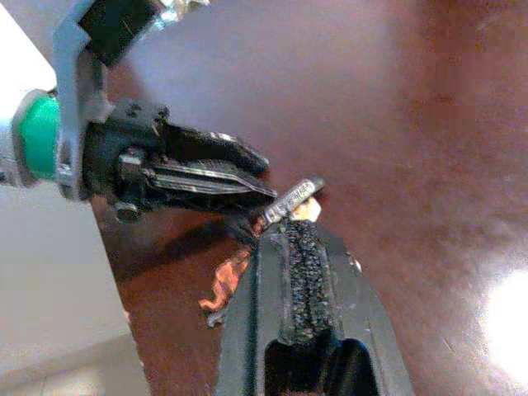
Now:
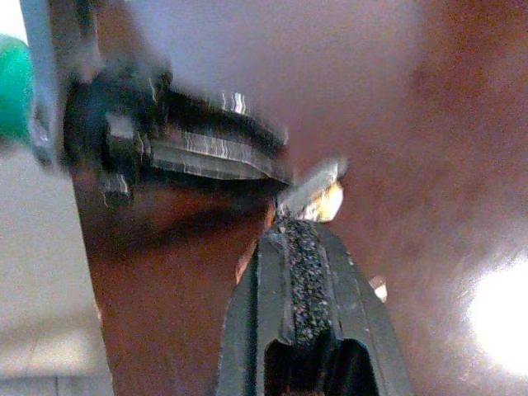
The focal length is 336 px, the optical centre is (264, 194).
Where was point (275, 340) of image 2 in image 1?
on the gripper
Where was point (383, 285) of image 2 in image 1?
hidden
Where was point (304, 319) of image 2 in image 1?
on the gripper
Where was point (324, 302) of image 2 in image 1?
on the gripper
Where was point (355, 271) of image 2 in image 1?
on the gripper
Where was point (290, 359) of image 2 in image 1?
on the gripper
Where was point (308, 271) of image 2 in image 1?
on the gripper
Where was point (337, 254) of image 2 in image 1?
on the gripper
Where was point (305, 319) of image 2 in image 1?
on the gripper
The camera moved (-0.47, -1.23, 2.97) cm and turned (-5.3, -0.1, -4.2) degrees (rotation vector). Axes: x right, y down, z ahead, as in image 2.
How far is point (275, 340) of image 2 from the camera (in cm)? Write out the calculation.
Same point in image 1: it moves with the camera, so can't triangulate
Depth ≈ 6.3 cm
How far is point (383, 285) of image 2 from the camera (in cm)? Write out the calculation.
Same point in image 1: hidden, so can't triangulate
Depth ≈ 14.2 cm
